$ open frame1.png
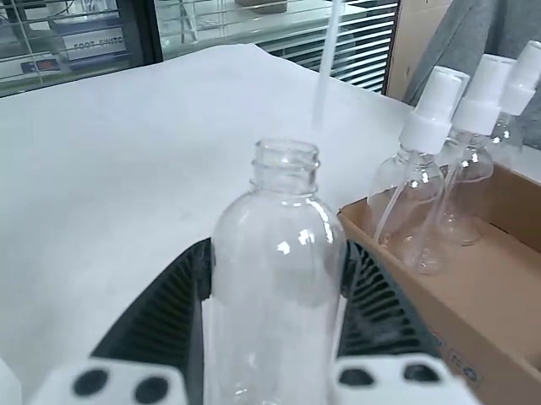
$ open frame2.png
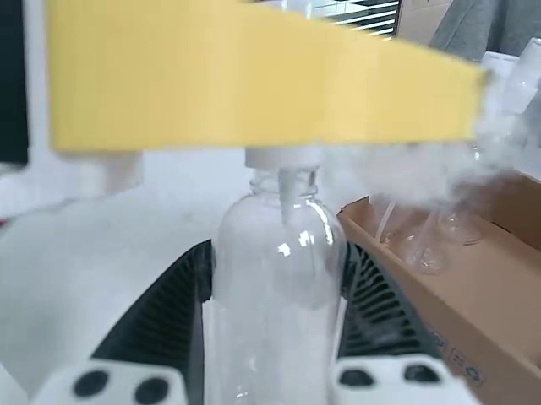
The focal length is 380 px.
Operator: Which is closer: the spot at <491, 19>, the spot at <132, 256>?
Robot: The closer one is the spot at <132, 256>.
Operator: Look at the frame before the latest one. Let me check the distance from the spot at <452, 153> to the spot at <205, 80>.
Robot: Roughly 487 mm in a straight line.
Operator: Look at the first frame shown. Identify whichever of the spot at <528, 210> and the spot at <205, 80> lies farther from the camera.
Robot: the spot at <205, 80>
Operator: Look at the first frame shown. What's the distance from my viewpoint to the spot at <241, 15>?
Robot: It's about 816 mm away.
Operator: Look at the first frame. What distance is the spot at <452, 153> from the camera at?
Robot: It's about 235 mm away.
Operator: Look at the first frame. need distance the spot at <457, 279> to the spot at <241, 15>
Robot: Somewhere around 733 mm.
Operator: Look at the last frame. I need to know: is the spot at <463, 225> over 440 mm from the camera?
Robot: No.
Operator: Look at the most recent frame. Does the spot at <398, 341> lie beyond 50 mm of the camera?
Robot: Yes.
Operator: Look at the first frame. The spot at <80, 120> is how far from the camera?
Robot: 488 mm.
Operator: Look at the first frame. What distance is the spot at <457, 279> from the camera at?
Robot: I'd estimate 283 mm.
